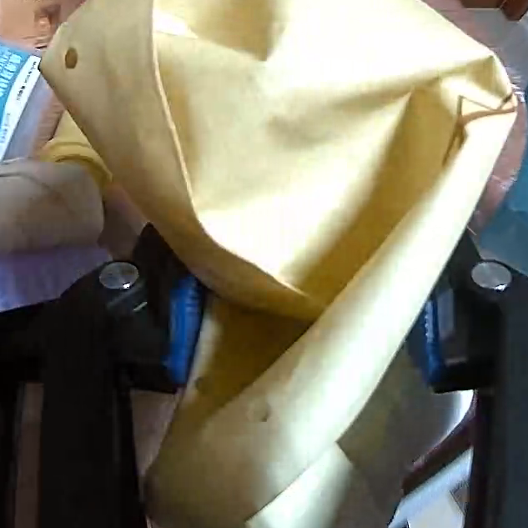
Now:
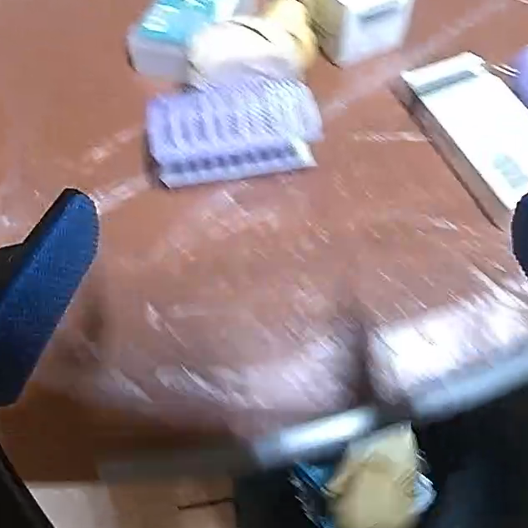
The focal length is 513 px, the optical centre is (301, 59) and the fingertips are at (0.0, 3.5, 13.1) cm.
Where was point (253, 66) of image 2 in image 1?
[34, 234]
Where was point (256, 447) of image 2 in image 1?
out of view
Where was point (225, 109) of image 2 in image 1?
out of view
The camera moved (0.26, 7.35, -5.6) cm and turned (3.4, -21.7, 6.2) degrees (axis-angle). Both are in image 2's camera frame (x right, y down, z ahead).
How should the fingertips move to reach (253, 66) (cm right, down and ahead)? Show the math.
Match in image 1: (34, 234)
Lens distortion: too large to triangulate
Estimated depth: about 22.6 cm
Right of the camera = (x - centre x) * depth / focal length = (253 - 301) * 22.6 / 513 = -2.1 cm
Down from the camera = (y - centre y) * depth / focal length = (66 - 59) * 22.6 / 513 = 0.3 cm
Offset = (right, down, depth) - fingertips = (-2.1, 0.3, 22.6) - (0.0, 3.5, 13.1) = (-2.1, -3.2, 9.5) cm
If I closed now, would that point be between the fingertips? no
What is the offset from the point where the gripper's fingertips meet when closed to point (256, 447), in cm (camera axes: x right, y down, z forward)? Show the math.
Match in image 1: out of view, so can't triangulate
Estimated depth: about 13.3 cm
Right of the camera: about -1.5 cm
Down from the camera: about 12.8 cm
Offset = (right, down, depth) - fingertips = (-1.5, 12.8, 13.3) - (0.0, 3.5, 13.1) = (-1.5, 9.3, 0.2) cm
If I closed now, would that point be between the fingertips? no
